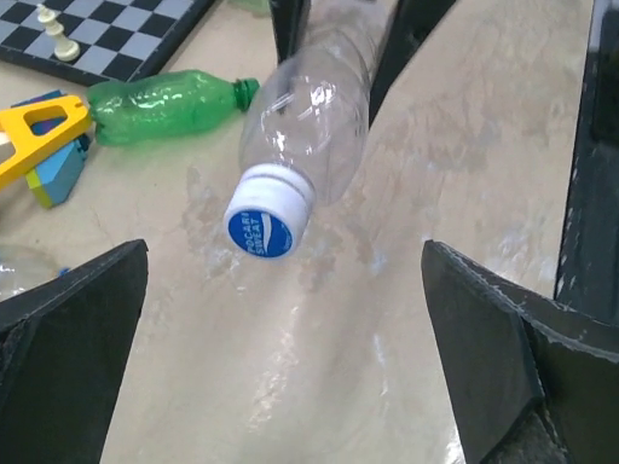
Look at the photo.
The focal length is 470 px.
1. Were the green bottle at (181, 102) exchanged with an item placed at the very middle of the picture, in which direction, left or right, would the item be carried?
left
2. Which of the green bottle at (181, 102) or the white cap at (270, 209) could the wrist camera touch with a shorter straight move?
the white cap
